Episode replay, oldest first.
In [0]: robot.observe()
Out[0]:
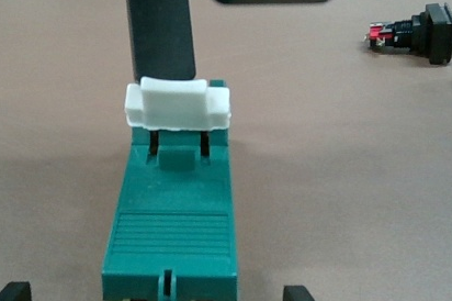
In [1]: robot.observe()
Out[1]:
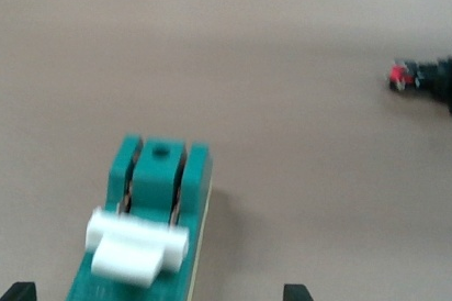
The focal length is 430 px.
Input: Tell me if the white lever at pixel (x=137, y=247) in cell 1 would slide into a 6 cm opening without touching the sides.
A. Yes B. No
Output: A
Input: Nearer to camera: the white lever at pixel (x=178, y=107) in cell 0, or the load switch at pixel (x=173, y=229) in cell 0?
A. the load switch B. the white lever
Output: A
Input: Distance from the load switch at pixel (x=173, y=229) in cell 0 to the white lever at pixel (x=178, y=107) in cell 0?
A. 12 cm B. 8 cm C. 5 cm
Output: C
